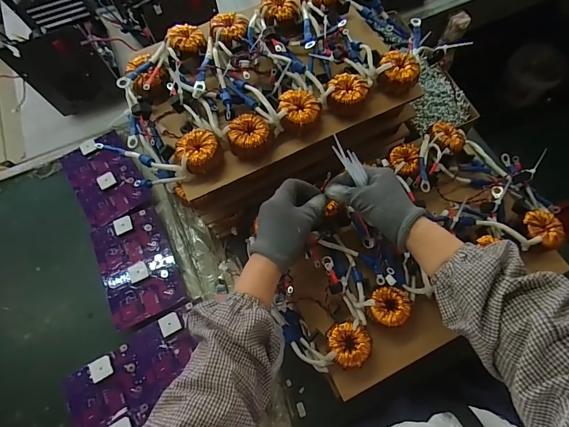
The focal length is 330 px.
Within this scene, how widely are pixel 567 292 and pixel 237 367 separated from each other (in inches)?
12.42

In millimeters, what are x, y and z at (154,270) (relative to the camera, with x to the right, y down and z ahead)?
(-229, 101, 599)

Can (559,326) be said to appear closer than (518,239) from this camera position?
Yes

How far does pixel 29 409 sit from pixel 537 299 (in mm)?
755

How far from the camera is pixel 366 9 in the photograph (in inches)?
22.12

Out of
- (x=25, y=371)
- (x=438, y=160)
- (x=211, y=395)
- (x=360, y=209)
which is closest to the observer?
(x=211, y=395)

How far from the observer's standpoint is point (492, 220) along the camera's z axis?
49.9 cm

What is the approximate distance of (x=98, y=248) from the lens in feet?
2.051

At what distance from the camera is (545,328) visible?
266 mm

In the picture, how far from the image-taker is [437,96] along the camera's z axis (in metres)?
0.671

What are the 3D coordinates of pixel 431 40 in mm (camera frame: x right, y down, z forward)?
(394, -464, 869)

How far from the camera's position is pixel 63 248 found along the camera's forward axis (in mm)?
649

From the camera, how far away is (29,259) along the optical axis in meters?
0.649

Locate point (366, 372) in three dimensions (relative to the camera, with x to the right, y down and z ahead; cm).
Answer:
(11.6, 22.1, 45.6)

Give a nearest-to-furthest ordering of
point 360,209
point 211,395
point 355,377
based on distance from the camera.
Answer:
point 211,395 < point 360,209 < point 355,377

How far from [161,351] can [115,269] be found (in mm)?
171

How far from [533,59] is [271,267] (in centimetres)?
167.7

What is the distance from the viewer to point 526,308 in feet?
0.937

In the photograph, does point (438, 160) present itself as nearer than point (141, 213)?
Yes

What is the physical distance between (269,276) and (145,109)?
1.019 ft

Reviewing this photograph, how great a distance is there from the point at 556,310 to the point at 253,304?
0.287 metres

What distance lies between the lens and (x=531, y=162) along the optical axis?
1425 mm
